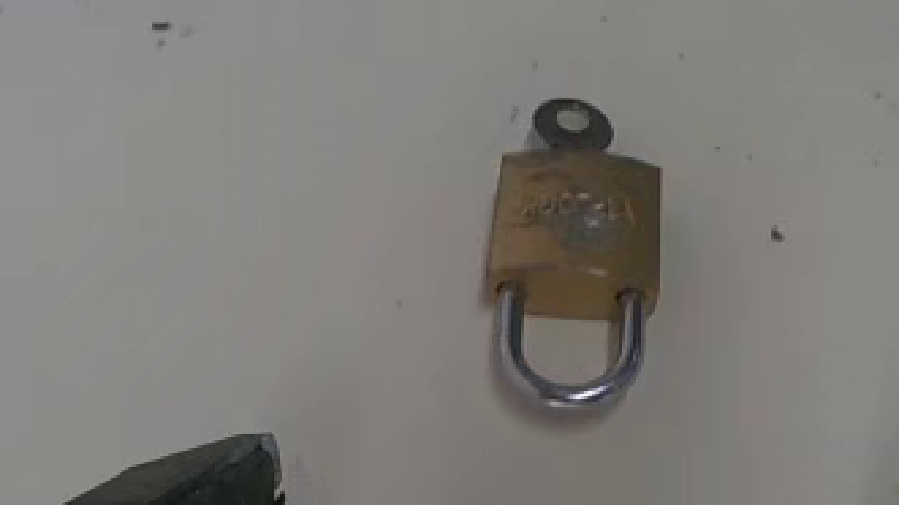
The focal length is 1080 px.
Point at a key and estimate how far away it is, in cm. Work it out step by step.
Location: (569, 126)
Edge pixels: (533, 124), (612, 124)
Span in pixels = 612 - 533 = 79 px
Real span ≈ 1.2 cm
Depth = focal length · real span / span in pixels = 1080 · 1.2 / 79 = 16.4 cm
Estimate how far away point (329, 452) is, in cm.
13.9
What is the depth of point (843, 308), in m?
0.154
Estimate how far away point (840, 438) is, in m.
0.143
